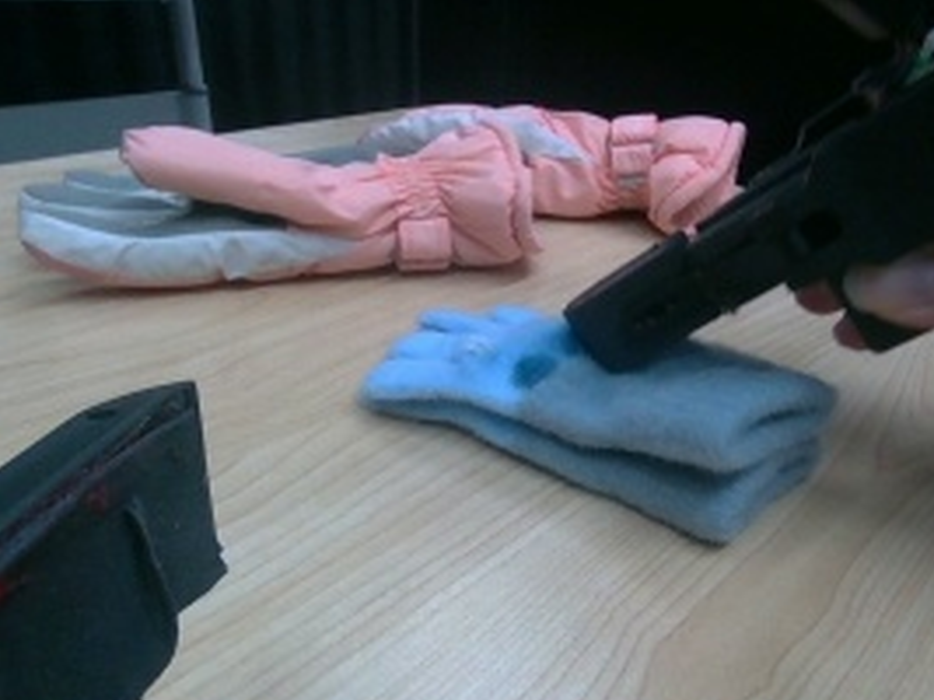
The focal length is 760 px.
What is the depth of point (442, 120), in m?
0.385
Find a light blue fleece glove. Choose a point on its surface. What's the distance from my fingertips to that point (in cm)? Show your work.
Where the fingertips would meet: pixel (575, 439), depth ≈ 11.4 cm
Light blue fleece glove: pixel (683, 435), depth ≈ 19.0 cm
Forward = object depth - fingertip depth = 19.0 - 11.4 = 7.6 cm
Right of the fingertips ≈ 3.4 cm
Down from the fingertips ≈ 0.4 cm
Straight-line distance = √(forward² + right² + down²) = √(7.6² + 3.4² + 0.4²) = 8.3 cm
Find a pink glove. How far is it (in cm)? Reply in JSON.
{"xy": [432, 208], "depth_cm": 31.6}
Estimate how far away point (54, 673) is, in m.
0.063
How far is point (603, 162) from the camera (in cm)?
39.2
